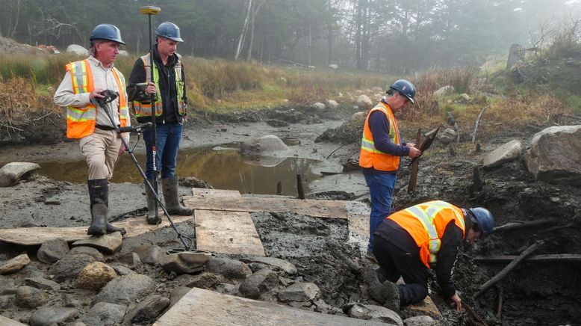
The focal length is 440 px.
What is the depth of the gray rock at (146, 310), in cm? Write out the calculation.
Edge pixels: (127, 325), (162, 296)
Physical span ≈ 29.4 cm
Span in the image = √((162 - 127)² + (325 - 296)²) = 45 px
Depth = focal length · physical span / span in the image = 440 · 29.4 / 45 = 287.5 cm
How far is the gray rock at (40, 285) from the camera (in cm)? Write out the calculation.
Edge pixels: (25, 278), (59, 288)
Physical span ≈ 25.4 cm
Span in the image = √((59 - 25)² + (288 - 278)²) = 35 px
Depth = focal length · physical span / span in the image = 440 · 25.4 / 35 = 319.3 cm
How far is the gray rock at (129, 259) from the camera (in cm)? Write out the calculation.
Edge pixels: (117, 260), (140, 260)
Physical span ≈ 19.5 cm
Span in the image = 140 - 117 = 23 px
Depth = focal length · physical span / span in the image = 440 · 19.5 / 23 = 373.0 cm
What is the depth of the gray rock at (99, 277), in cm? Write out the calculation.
Edge pixels: (78, 287), (109, 265)
Physical span ≈ 27.5 cm
Span in the image = √((109 - 78)² + (287 - 265)²) = 38 px
Depth = focal length · physical span / span in the image = 440 · 27.5 / 38 = 318.4 cm
